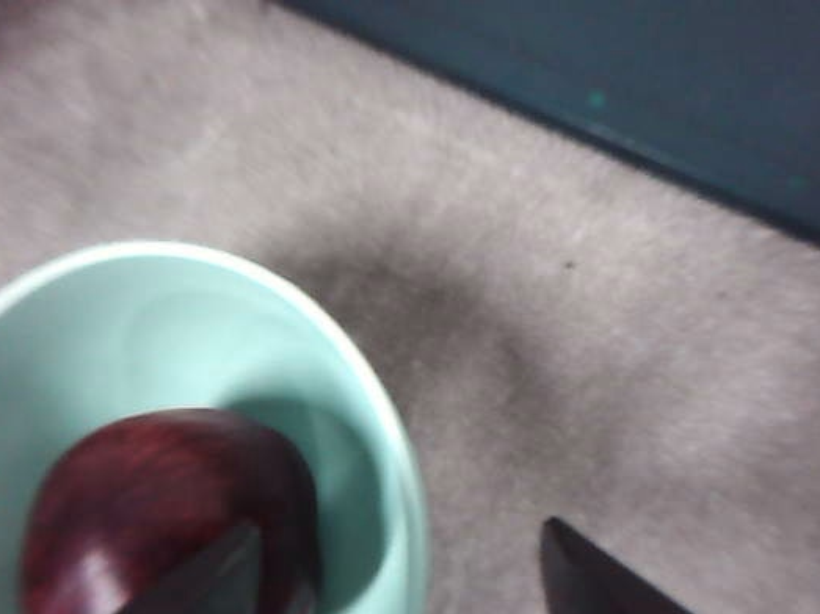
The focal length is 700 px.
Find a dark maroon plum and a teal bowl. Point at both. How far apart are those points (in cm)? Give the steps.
Dark maroon plum: at (149, 489), depth ≈ 13.4 cm
Teal bowl: at (110, 332), depth ≈ 16.4 cm
Gap across the image ≈ 3.7 cm
Depth gap = 16.4 - 13.4 = 3.0 cm
Total distance = sqrt(gap across the image^2 + depth gap^2) = sqrt(3.7^2 + 3.0^2) = 4.8 cm
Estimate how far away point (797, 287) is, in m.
0.158
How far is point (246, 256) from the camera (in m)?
0.198
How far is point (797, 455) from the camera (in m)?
0.154
